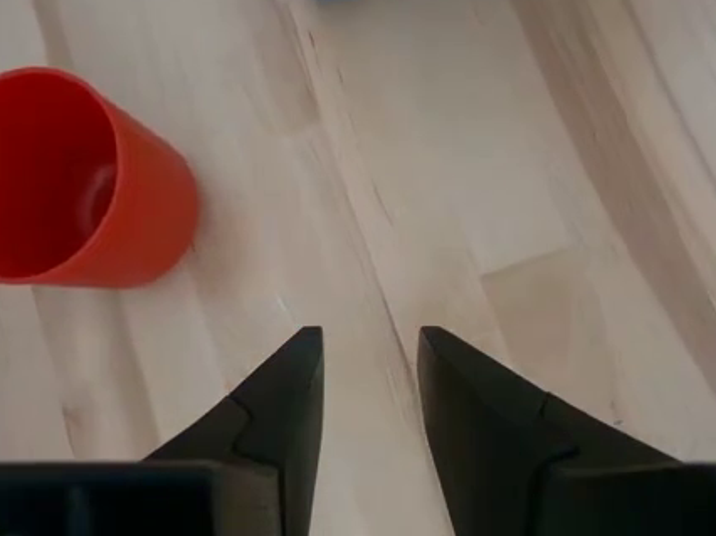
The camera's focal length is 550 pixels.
Q1. Which side of centre, left or right, is the only one the red cup is present in? Answer in JSON.
A1. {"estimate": "left"}

Q2. Seen from the wrist camera, if the arm fetches the red cup and brings it back to the gripper's starting point, is the trip back a move to the left? Answer in JSON.
A2. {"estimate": "no"}

